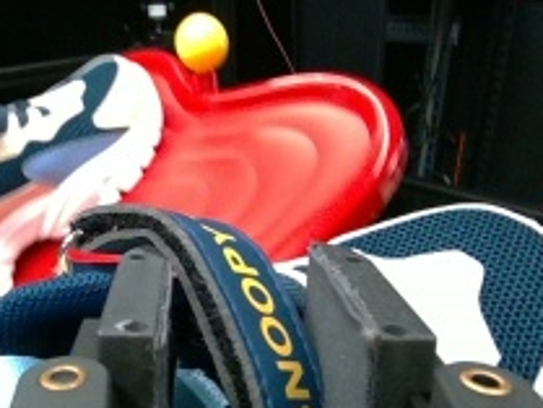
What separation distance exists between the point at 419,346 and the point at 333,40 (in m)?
1.457

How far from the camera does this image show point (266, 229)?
26.7 cm

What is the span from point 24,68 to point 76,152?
1079 mm

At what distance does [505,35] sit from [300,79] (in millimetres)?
1660

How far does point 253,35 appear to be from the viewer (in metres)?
1.589

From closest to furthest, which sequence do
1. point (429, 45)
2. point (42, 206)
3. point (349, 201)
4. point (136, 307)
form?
point (136, 307) < point (349, 201) < point (42, 206) < point (429, 45)

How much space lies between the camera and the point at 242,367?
0.263ft

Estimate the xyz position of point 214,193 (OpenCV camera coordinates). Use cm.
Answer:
(-3.1, -0.5, 30.1)

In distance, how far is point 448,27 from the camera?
1818 millimetres

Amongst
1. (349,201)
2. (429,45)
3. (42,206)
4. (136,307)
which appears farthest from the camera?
(429,45)

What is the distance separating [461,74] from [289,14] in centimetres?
66.2

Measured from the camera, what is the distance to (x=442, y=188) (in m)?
1.362

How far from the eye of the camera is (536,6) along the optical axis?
1.728m

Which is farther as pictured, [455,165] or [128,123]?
[455,165]

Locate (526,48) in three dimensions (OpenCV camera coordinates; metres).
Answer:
(0.713, -0.440, 1.773)

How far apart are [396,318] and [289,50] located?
60.79 inches

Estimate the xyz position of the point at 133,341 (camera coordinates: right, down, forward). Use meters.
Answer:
(-0.018, 0.018, 0.070)

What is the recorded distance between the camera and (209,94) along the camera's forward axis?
1.164ft

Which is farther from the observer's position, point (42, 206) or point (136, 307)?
point (42, 206)

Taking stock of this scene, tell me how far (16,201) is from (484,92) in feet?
5.872

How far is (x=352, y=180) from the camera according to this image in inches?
10.44

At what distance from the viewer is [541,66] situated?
1761 mm

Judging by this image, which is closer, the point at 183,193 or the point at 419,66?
the point at 183,193
